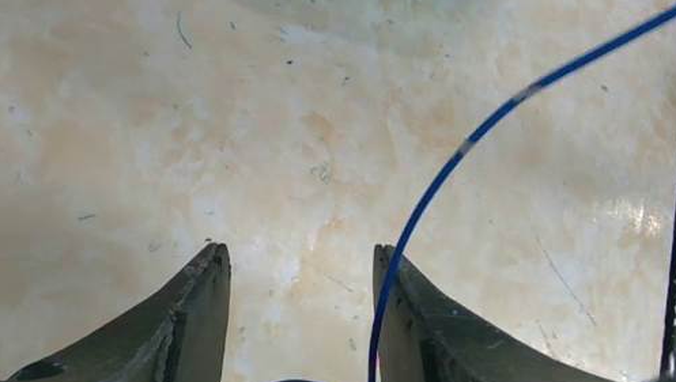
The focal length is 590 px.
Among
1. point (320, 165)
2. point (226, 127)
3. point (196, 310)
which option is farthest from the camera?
point (320, 165)

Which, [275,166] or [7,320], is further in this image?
[275,166]

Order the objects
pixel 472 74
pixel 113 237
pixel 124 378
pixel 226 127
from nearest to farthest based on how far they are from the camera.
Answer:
pixel 124 378
pixel 113 237
pixel 226 127
pixel 472 74

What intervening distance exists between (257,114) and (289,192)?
0.043m

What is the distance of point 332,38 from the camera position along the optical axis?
1.087 ft

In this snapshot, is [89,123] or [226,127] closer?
[89,123]

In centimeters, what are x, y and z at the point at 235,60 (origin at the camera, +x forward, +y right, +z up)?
(29.9, -5.3, 6.7)

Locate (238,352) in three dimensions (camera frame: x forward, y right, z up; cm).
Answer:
(26.6, -4.6, -7.4)

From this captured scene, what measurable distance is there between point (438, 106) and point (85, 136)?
0.202 meters

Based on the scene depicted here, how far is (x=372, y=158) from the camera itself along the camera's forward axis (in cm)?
32.5

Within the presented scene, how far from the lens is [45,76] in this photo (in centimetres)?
25.2

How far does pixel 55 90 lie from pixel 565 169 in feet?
1.022

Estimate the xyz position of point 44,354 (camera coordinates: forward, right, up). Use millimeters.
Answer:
(229, -118, -66)

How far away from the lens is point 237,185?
28.4cm

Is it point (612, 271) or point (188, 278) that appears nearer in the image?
point (188, 278)

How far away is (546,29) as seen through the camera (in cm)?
42.0

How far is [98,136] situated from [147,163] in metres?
0.025

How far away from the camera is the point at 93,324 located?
239 millimetres

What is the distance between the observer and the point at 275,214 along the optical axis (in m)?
0.290

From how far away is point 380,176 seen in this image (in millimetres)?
325

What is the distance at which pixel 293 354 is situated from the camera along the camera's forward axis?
0.913 ft

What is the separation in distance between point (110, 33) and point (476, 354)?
0.804ft

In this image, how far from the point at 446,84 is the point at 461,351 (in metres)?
0.295
